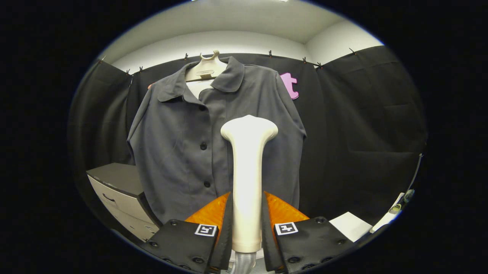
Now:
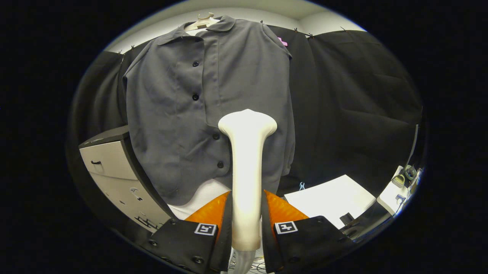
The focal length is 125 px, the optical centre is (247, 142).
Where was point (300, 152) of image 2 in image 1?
[306, 193]
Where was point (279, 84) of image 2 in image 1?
[289, 174]
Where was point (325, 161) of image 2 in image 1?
[330, 200]
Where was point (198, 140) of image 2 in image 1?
hidden
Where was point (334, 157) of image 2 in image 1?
[339, 196]
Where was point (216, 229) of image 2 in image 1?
on the gripper
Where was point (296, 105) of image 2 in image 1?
[304, 150]
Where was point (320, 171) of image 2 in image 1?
[325, 209]
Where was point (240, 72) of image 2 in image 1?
hidden
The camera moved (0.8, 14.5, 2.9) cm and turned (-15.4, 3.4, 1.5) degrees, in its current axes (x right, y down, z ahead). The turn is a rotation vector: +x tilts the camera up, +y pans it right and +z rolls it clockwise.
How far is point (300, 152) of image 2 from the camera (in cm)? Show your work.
In image 1: (306, 193)
Lens distortion: too large to triangulate
Depth by eye ≈ 107.4 cm
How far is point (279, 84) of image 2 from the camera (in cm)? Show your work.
In image 1: (289, 174)
Lens distortion: too large to triangulate
Depth by eye ≈ 22.7 cm
